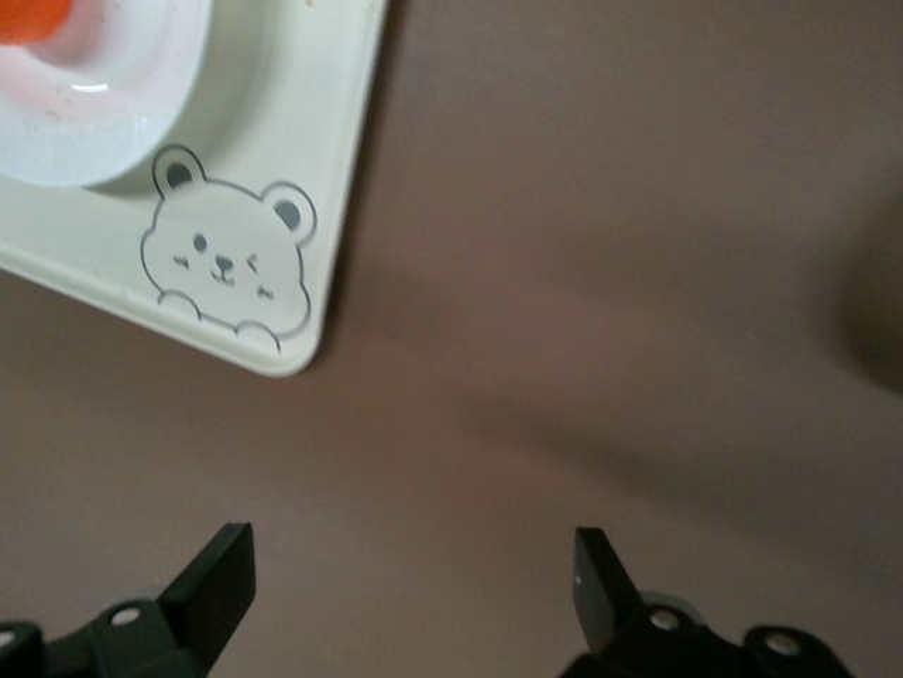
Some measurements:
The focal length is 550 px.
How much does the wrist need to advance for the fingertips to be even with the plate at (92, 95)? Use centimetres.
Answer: I'd say 15.7 centimetres.
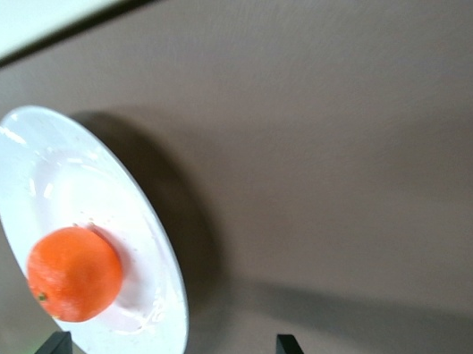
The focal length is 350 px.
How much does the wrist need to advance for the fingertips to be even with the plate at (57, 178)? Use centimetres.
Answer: I'd say 13.3 centimetres.
